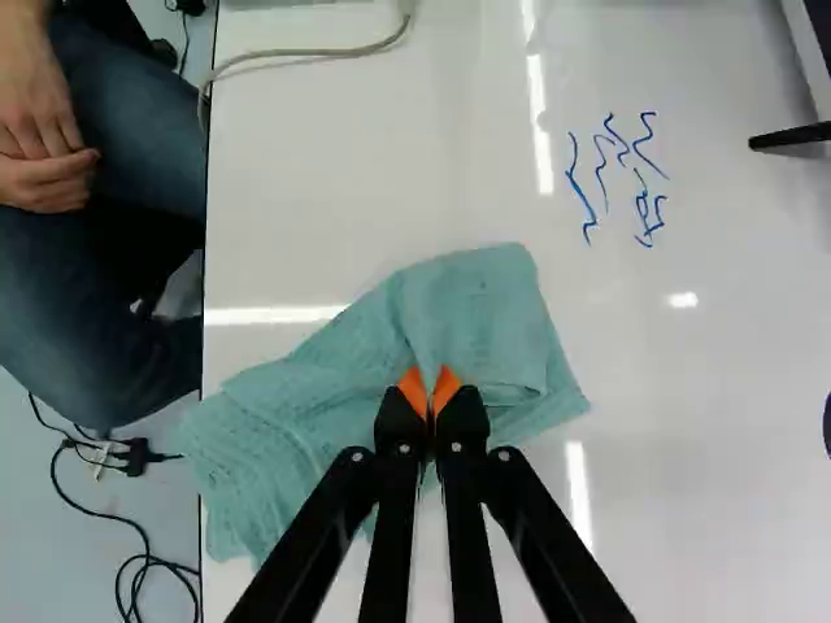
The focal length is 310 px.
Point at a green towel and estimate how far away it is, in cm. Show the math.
Position in the image: (465, 310)
Edge pixels: (197, 480), (547, 315)
Span in the image = sqrt((547 - 197)^2 + (480 - 315)^2) = 387 px
Actual span: about 24.5 cm
Distance = focal length * actual span / span in the image = 310 * 24.5 / 387 = 19.6 cm
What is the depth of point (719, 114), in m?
0.257
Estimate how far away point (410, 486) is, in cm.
11.2
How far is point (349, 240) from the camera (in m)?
0.231
